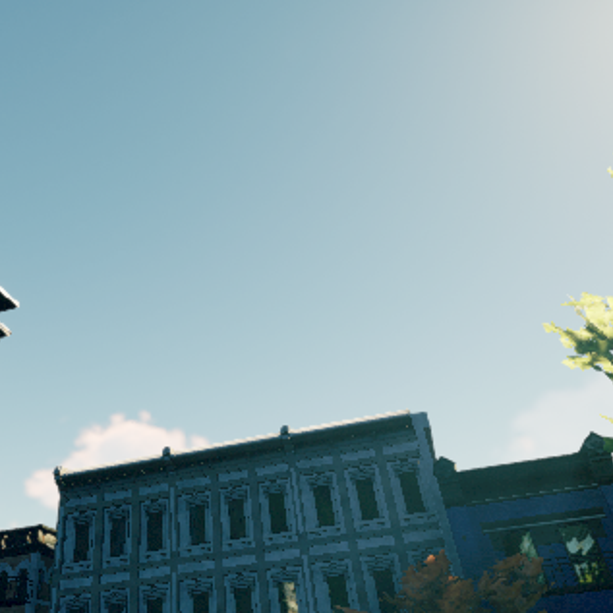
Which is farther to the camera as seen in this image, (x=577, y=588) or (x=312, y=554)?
(x=312, y=554)

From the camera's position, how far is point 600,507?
22.6m

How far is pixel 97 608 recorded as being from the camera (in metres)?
24.3

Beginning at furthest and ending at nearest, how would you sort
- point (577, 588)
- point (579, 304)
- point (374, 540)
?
point (374, 540), point (577, 588), point (579, 304)

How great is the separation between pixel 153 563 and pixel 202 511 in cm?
256

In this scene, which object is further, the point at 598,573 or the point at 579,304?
the point at 598,573

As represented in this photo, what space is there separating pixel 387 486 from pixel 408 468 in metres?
1.03

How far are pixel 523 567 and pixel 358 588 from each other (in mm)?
5312

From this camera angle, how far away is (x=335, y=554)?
2377cm

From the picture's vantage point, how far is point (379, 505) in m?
24.4

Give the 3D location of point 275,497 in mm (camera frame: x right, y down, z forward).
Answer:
(-1475, 7125, 25217)

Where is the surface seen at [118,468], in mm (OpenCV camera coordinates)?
(-8022, 6592, 26104)

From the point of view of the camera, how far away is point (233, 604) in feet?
77.8

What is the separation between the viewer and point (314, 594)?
23.3 meters

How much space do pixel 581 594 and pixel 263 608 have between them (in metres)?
10.1

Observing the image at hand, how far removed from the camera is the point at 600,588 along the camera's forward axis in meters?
21.9

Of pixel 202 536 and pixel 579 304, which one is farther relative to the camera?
pixel 202 536

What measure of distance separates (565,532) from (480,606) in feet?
12.1

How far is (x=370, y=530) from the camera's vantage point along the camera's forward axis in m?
23.9

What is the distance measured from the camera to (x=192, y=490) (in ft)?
84.4

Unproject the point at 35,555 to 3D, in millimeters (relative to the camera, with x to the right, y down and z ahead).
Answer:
(-11691, 10398, 26586)

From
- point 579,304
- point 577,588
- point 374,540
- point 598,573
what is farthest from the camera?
point 374,540

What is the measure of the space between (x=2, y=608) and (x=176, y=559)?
8227 mm
